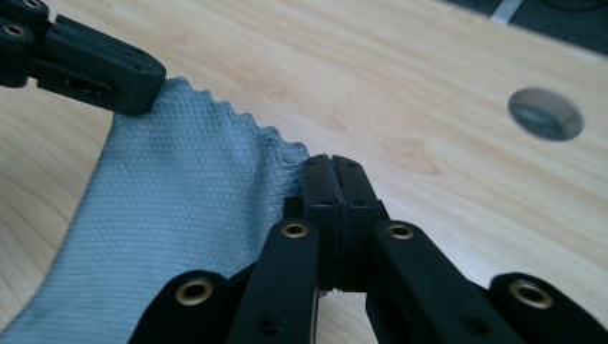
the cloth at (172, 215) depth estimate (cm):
13.3
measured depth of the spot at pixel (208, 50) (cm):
26.1
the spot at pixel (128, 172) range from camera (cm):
12.4
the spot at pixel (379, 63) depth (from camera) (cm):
24.9
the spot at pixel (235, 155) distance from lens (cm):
12.1
